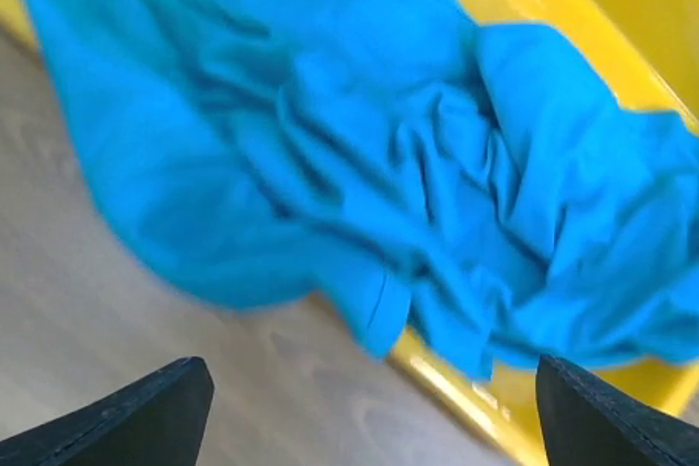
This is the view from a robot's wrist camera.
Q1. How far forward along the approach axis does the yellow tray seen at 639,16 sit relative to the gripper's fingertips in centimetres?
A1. 24.9 cm

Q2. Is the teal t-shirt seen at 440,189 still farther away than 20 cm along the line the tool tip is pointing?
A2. no

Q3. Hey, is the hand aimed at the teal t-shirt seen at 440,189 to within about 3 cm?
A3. no

